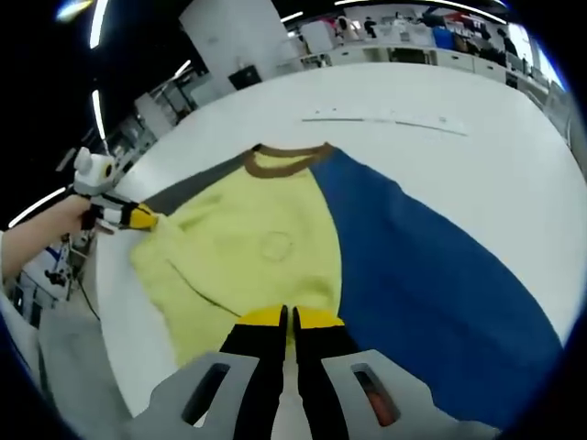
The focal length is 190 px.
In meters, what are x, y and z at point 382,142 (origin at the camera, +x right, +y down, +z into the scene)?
(0.119, -0.100, 0.215)

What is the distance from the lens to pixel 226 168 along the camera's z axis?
1.034 feet

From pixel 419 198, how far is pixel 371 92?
1.090 ft

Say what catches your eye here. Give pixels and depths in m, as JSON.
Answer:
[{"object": "thin pale strip", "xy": [385, 121], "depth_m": 0.245}, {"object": "blue sleeve", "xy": [431, 275], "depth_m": 0.106}]

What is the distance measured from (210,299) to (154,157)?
1041 mm

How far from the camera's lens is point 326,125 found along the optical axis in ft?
0.960

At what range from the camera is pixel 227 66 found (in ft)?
6.971

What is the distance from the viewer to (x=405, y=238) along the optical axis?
0.130 metres

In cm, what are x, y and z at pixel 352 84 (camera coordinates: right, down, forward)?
(16.6, -36.1, 40.6)

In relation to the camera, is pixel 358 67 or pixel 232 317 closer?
pixel 232 317

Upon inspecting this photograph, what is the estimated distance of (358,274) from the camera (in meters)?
0.129

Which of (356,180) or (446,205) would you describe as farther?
(356,180)

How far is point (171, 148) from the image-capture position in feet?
2.355

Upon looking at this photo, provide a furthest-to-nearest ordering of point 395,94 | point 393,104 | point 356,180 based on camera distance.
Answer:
point 395,94 > point 393,104 > point 356,180

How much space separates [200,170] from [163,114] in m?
5.531

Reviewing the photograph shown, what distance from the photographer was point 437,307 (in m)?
0.091

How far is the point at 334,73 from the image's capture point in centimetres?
55.7

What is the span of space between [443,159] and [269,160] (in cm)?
23.1
